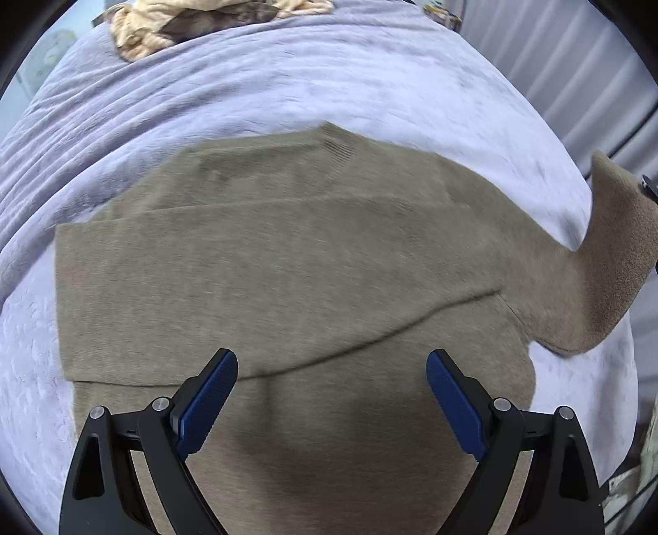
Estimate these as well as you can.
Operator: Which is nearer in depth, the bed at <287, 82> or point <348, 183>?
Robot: point <348, 183>
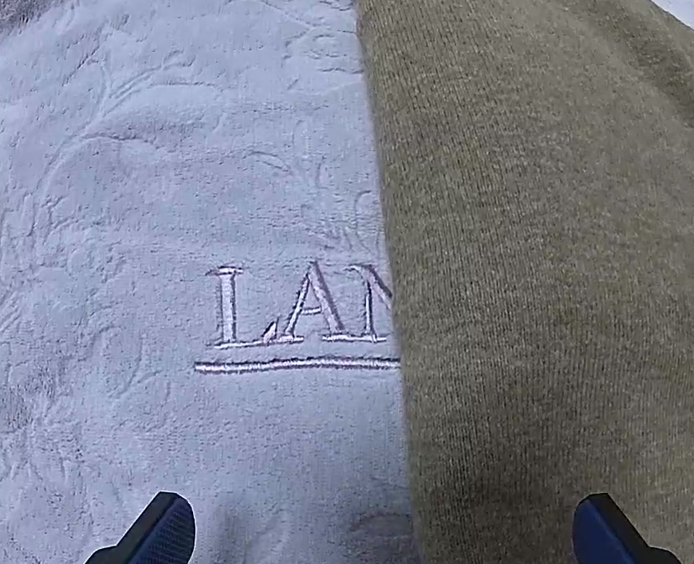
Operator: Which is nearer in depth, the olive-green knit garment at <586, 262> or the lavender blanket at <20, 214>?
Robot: the olive-green knit garment
